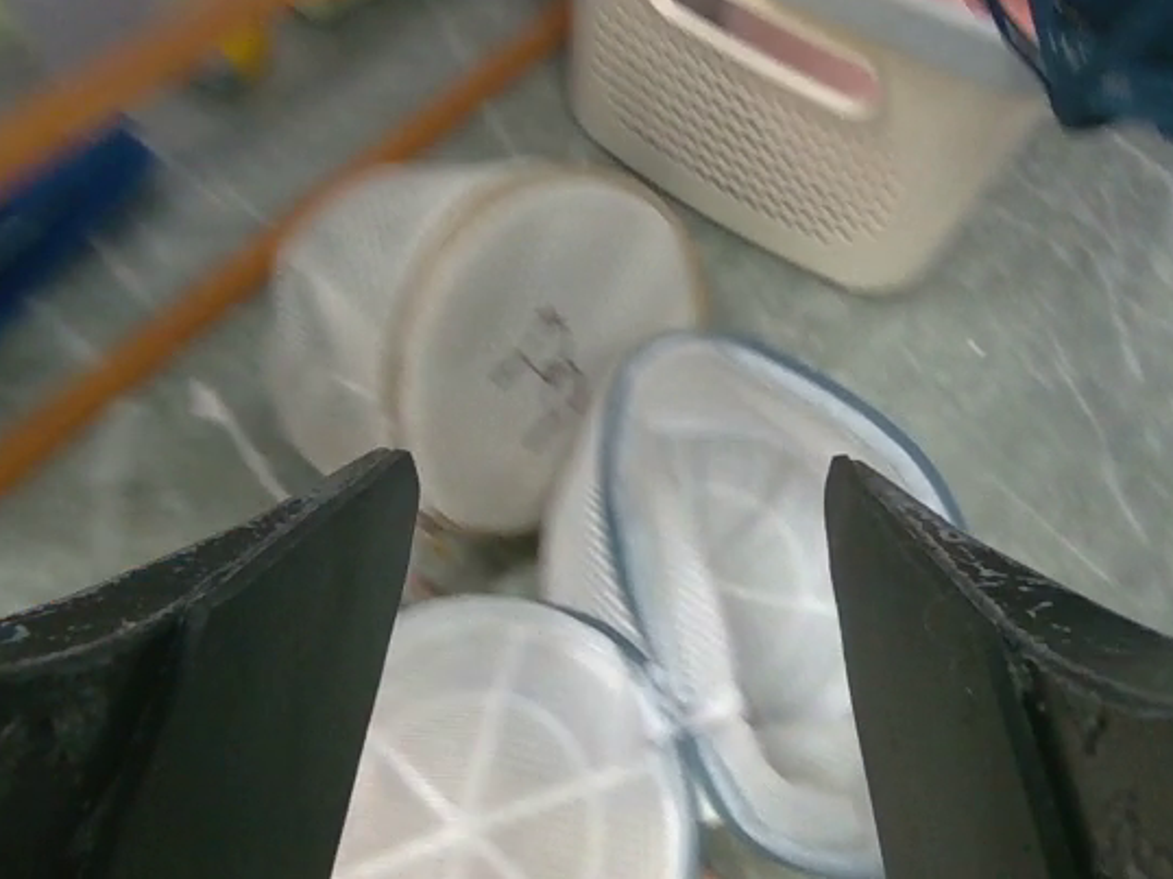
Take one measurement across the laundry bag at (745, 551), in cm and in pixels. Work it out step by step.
Actual span ≈ 14.6 cm
Endpoints: (695, 775), (788, 360)
Span in pixels = √((788 − 695)² + (775 − 360)²) = 425 px
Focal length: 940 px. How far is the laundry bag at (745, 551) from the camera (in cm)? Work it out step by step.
Depth = focal length × actual span / span in pixels = 940 × 14.6 / 425 = 32.3 cm
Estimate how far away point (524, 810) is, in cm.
32.0
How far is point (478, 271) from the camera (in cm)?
34.0
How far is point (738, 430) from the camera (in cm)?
37.6
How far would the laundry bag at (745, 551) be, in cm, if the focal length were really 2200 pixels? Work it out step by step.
Depth = focal length × actual span / span in pixels = 2200 × 14.6 / 425 = 75.6 cm
